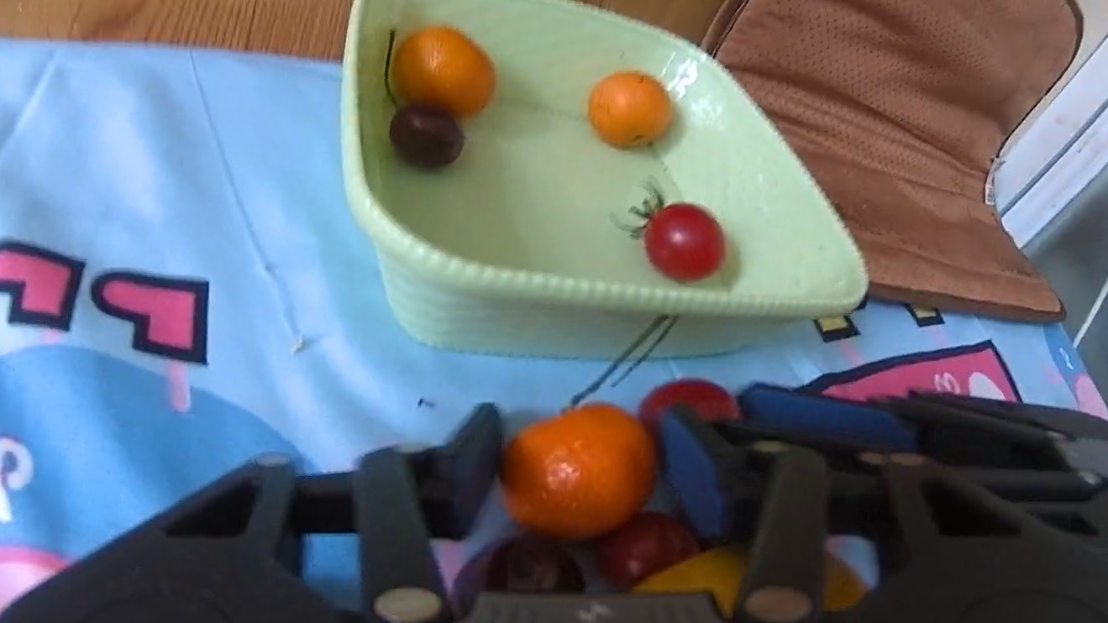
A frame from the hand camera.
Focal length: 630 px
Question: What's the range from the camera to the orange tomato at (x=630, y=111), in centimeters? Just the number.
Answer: 26.6

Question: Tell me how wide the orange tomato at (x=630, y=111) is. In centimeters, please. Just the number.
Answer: 3.6

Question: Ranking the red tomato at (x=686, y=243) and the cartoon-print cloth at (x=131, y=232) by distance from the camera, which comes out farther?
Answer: red tomato

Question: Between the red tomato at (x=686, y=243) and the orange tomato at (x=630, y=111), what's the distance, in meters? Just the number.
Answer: 0.075

